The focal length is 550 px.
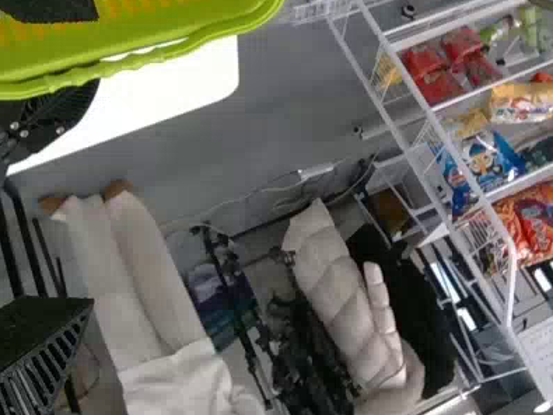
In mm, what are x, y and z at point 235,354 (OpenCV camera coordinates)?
(-301, 1091, 4244)

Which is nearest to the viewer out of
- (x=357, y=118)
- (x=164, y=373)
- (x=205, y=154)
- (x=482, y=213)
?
(x=482, y=213)

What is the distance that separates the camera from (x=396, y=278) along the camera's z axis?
3383mm

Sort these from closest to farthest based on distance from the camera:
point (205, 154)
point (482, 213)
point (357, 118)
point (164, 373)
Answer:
point (482, 213) < point (164, 373) < point (205, 154) < point (357, 118)

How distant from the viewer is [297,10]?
192.3 cm

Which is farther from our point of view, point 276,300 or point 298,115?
point 276,300

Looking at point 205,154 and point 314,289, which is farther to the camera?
point 314,289

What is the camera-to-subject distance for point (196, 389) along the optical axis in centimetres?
222.4

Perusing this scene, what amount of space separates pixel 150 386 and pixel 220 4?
6.669 feet

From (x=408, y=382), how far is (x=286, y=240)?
3.497ft

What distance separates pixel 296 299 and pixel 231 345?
4.094 feet

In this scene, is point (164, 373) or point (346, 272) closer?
point (164, 373)

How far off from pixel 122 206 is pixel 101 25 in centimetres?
215.2

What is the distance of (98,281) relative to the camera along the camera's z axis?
2.278 m

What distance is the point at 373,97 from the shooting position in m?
1.756

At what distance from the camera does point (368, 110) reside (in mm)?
2966

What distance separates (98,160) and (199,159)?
1.702 ft

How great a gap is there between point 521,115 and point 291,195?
6.756 feet

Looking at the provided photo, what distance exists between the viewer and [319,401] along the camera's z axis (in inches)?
121.95

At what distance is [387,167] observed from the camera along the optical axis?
374.8cm

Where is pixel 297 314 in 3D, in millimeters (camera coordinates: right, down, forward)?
(119, 590, 3118)

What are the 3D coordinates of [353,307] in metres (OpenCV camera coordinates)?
(0.453, 0.581, 3.274)

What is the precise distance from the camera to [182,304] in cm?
235.7
